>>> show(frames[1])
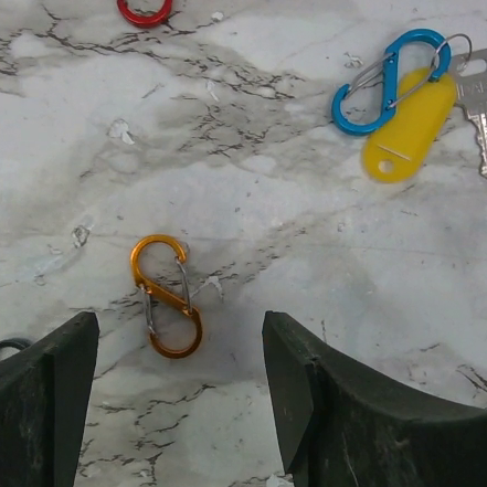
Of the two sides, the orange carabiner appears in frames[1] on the left.
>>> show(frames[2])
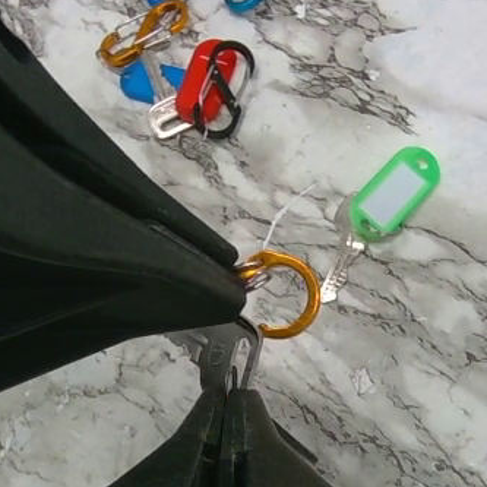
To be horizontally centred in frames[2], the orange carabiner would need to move right.
